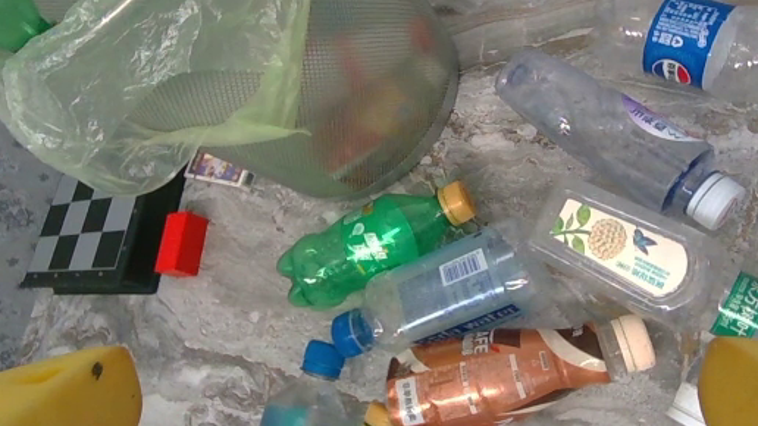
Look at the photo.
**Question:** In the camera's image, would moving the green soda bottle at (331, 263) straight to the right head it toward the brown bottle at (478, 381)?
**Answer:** yes

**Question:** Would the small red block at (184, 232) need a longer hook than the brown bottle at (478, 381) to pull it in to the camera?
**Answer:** yes

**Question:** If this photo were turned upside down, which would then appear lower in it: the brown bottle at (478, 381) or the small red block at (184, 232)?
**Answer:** the small red block

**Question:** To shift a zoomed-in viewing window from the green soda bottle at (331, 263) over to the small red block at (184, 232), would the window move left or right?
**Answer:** left

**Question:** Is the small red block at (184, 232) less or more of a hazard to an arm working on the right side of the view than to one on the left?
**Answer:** less

